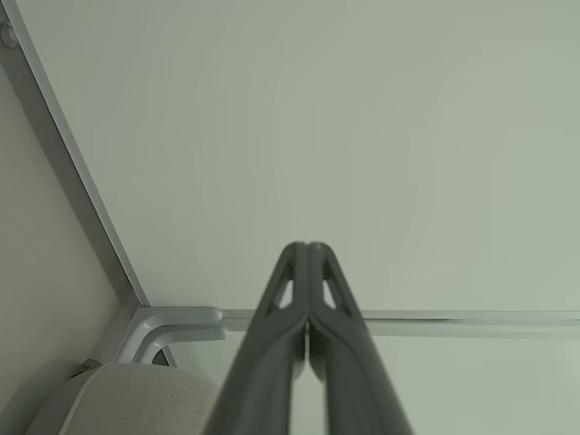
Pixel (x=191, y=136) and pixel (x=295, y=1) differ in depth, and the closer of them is pixel (x=295, y=1).
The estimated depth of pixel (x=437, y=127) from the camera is 25.3 inches.
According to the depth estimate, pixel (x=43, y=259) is 29.5 inches from the camera.
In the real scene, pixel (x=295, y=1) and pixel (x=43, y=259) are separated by 23.9 inches, point to point.
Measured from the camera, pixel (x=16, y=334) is 25.9 inches away.
